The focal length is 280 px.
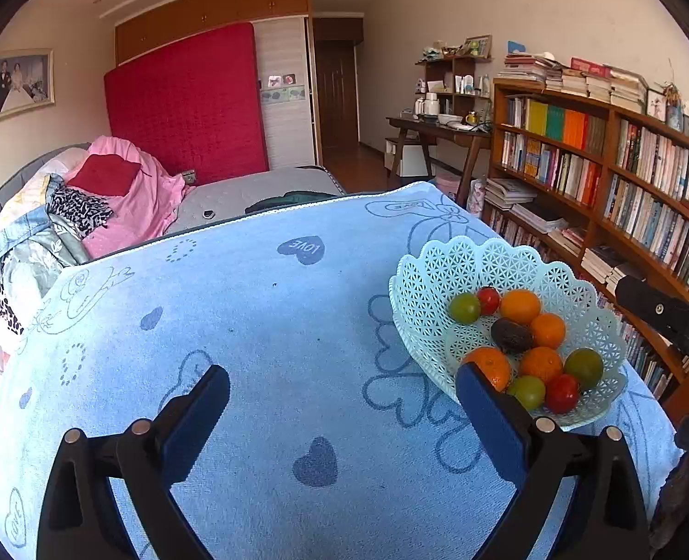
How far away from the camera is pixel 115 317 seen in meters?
0.271

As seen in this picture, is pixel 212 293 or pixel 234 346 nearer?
pixel 234 346

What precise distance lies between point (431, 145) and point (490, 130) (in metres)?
1.125

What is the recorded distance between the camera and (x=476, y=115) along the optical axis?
1.733 meters

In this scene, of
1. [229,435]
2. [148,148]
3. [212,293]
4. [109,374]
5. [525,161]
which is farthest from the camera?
[148,148]

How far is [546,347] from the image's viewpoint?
0.579ft

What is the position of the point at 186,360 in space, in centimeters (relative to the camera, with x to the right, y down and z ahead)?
(-15.0, 7.6, 23.1)

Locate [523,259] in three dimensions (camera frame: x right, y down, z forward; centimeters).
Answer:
(19.2, -2.3, 26.0)

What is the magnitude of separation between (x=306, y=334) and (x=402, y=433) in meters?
0.125

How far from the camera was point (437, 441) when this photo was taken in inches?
6.52

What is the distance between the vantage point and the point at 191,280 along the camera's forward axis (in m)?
0.332

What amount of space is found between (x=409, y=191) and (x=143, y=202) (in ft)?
4.848

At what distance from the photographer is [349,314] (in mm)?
274

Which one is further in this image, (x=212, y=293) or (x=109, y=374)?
(x=212, y=293)

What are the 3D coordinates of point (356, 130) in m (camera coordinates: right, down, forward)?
(0.238, -2.870, 4.921)

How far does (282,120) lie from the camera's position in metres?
2.781

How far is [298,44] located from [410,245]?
10.835 ft

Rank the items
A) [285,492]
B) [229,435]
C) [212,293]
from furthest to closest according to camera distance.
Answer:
[212,293] → [229,435] → [285,492]

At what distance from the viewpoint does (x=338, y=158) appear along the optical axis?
401.4cm

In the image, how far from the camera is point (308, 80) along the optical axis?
2653 millimetres

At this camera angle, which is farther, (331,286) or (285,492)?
(331,286)

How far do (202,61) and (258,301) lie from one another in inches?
120.56

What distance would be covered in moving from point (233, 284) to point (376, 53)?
447.2 cm
